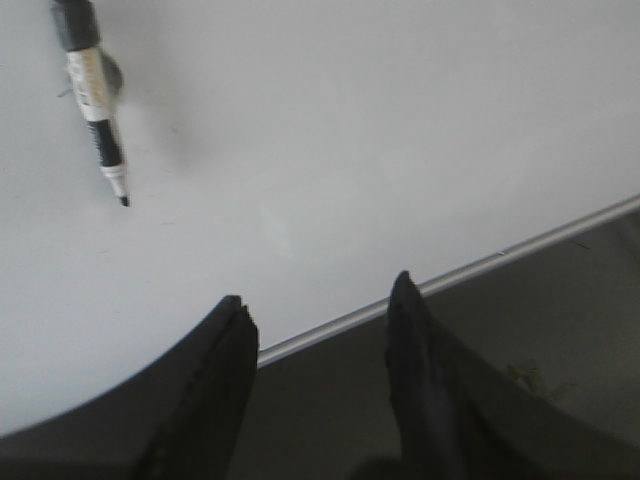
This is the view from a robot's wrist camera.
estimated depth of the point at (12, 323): 14.0 in.
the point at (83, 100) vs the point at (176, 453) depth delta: 8.1 in.
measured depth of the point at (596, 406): 41.6 in.
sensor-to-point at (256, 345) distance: 5.0 in.
